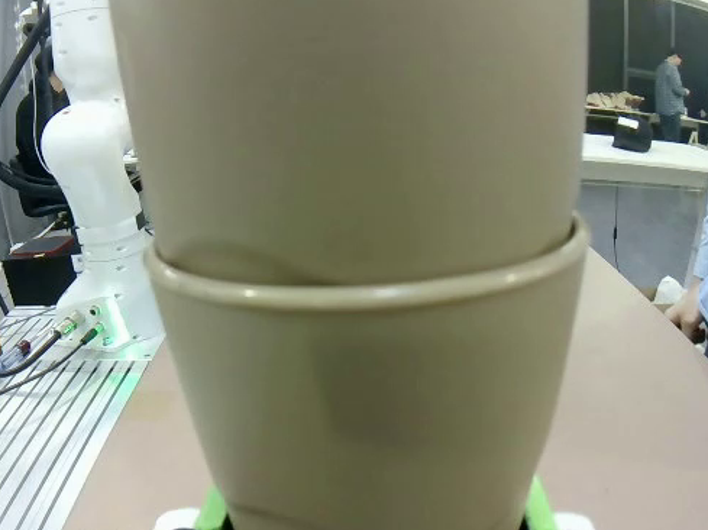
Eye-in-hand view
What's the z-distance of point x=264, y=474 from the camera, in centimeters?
about 7.5 centimeters

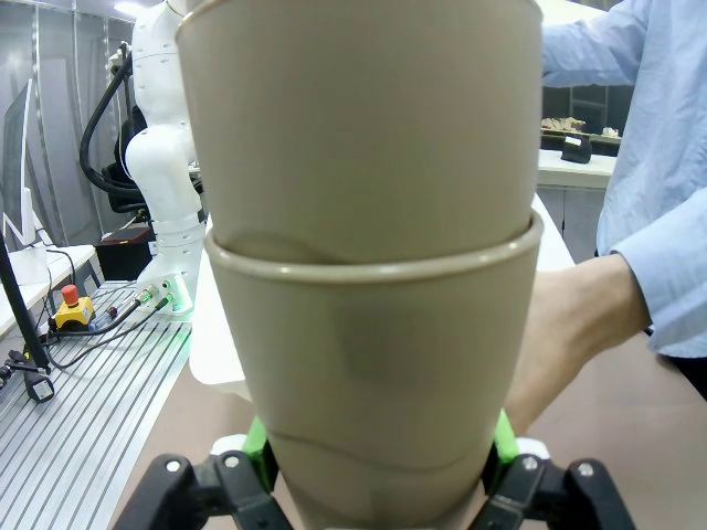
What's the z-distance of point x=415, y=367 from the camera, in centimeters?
about 6.8 centimeters

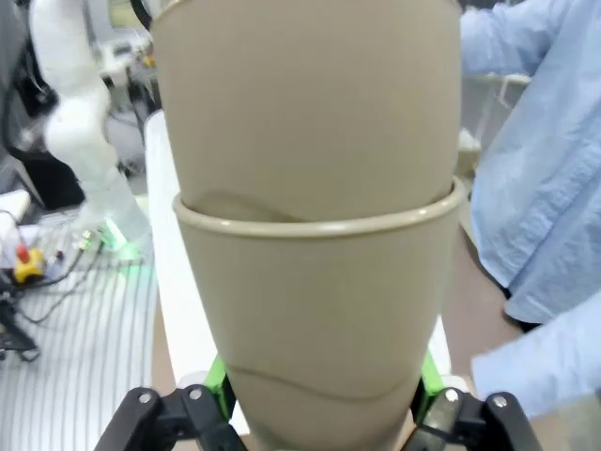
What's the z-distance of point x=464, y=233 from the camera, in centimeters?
about 62.9 centimeters

